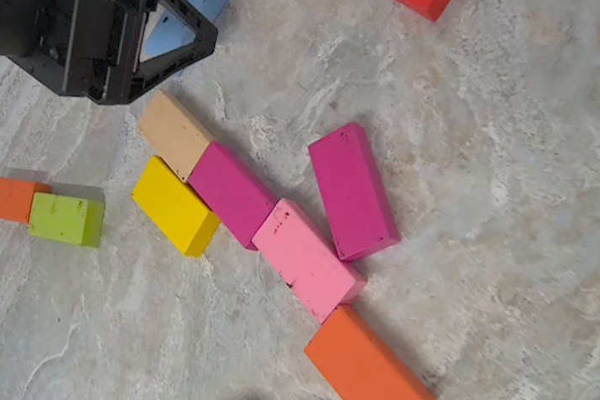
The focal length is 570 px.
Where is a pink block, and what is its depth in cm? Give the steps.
Location: (316, 275)
Edge pixels: (266, 219), (343, 302)
Span in pixels = sqrt((343 - 266)**2 + (302 - 219)**2) = 113 px
True span ~ 6.0 cm
Depth = focal length * true span / span in pixels = 570 * 6.0 / 113 = 30.3 cm
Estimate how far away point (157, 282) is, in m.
0.365
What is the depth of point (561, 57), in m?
0.263
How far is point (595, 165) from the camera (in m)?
0.250
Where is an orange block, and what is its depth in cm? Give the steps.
Location: (377, 387)
Edge pixels: (342, 398), (393, 353)
Span in pixels = sqrt((393 - 342)**2 + (398 - 353)**2) = 68 px
True span ~ 3.3 cm
Depth = focal length * true span / span in pixels = 570 * 3.3 / 68 = 27.7 cm
